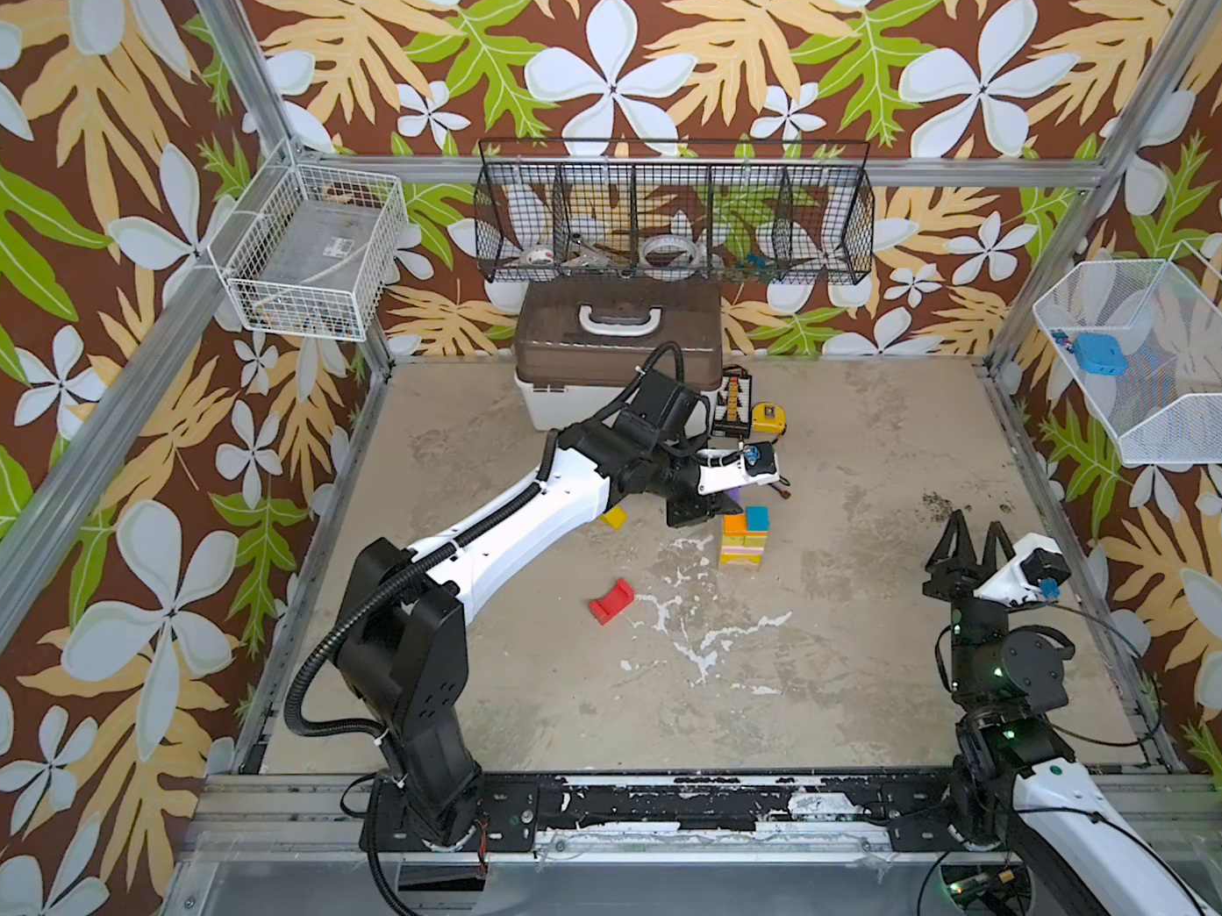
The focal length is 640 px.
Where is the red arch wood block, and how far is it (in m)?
(605, 610), 0.898 m
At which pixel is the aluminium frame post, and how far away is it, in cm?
(1013, 329), 119.4 cm
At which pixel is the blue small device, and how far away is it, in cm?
(1097, 354), 87.4 cm
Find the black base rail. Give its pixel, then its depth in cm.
(546, 809), 76.7 cm
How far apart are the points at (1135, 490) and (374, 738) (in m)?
1.002
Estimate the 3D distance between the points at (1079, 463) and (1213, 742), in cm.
41.1
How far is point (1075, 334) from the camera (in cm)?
91.5
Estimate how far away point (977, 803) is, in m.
0.667
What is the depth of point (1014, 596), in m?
0.663
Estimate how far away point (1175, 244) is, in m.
0.831
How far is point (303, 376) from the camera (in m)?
1.003
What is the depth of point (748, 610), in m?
0.921
